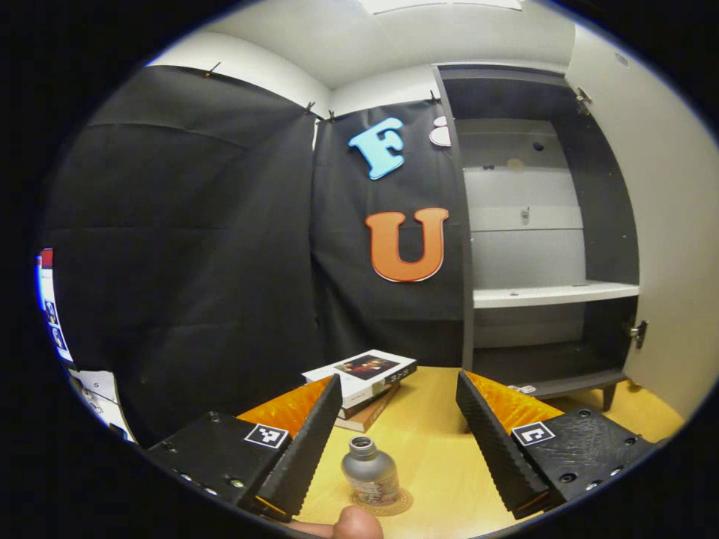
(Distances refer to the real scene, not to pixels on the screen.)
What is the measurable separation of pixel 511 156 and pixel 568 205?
234mm

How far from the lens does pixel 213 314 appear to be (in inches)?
28.42

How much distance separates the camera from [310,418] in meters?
0.09

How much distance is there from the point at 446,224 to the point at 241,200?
0.75 metres

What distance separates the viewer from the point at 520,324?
506 mm

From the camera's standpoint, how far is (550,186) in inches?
18.59

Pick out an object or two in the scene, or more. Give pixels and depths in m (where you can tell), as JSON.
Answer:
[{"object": "silver bottle", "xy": [368, 477]}, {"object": "dark cabinet", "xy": [540, 247], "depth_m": 0.492}, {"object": "round coaster", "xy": [392, 508]}]

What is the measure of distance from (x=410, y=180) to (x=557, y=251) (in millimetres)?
610

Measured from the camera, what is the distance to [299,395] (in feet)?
0.38

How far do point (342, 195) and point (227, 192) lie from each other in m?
0.47

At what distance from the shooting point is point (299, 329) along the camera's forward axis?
899 mm

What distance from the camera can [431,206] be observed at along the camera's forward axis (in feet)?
2.67

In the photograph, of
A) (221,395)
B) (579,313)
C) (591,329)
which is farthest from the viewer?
(221,395)

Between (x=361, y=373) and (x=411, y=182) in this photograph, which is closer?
(x=361, y=373)

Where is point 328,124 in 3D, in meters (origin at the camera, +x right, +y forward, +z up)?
(-0.197, 1.010, 0.829)

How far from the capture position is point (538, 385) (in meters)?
0.29

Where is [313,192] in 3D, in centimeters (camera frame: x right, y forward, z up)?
(-21.0, 98.0, 37.7)

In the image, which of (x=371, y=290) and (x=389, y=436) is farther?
(x=371, y=290)
